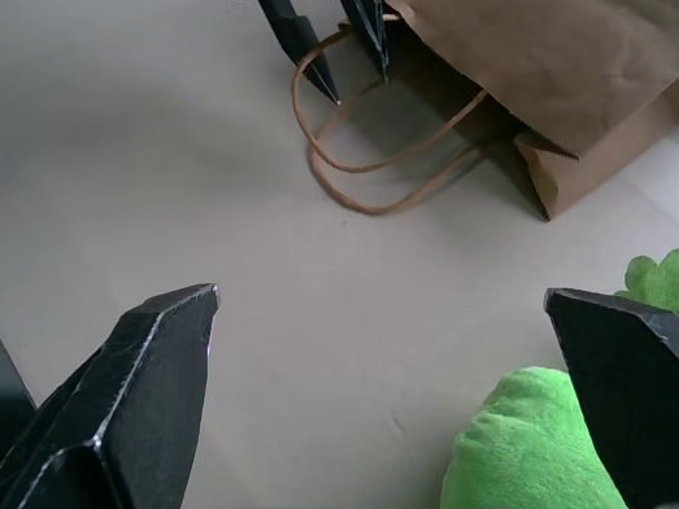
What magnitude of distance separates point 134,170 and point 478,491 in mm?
226

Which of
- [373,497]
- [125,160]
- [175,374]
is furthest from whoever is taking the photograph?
[125,160]

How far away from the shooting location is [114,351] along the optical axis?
0.07 metres

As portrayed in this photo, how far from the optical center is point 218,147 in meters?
0.29

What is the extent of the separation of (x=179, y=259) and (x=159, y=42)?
16.0 cm

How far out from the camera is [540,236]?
0.27m

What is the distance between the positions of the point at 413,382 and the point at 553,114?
0.15 metres

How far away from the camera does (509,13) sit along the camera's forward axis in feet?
0.90

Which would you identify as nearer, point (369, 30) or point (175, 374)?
point (175, 374)

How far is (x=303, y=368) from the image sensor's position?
0.23 meters

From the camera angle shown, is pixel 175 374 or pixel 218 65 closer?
pixel 175 374

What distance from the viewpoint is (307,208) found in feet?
0.89

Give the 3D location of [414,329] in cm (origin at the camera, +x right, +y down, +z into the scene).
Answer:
(3.5, 3.5, 24.1)

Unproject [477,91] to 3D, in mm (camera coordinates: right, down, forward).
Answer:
(86, -102, 319)

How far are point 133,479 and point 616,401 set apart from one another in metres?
0.07

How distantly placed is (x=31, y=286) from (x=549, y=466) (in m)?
0.23

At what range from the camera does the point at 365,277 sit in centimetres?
25.3

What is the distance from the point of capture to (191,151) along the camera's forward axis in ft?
0.93

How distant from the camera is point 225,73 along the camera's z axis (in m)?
0.31

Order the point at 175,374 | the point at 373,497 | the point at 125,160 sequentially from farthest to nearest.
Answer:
the point at 125,160 → the point at 373,497 → the point at 175,374

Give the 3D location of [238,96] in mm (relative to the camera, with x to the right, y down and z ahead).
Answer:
(-61, -94, 305)

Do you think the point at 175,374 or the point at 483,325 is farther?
the point at 483,325
